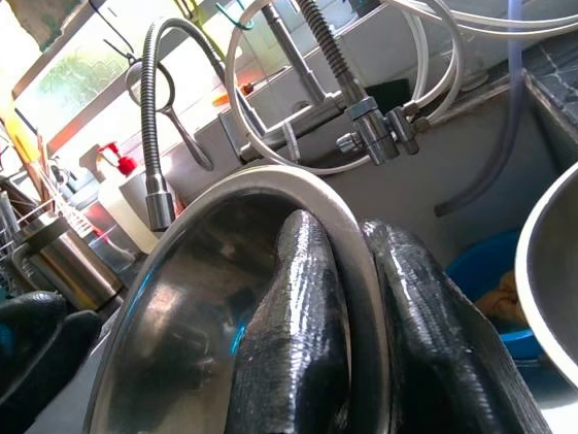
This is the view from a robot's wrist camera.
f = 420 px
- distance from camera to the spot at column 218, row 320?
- 16.4 centimetres
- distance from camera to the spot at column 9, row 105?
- 73.6 centimetres
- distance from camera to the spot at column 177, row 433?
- 14.9 centimetres
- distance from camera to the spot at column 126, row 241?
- 76.9 centimetres
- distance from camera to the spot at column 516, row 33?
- 36.7 centimetres
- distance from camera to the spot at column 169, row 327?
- 16.0 centimetres
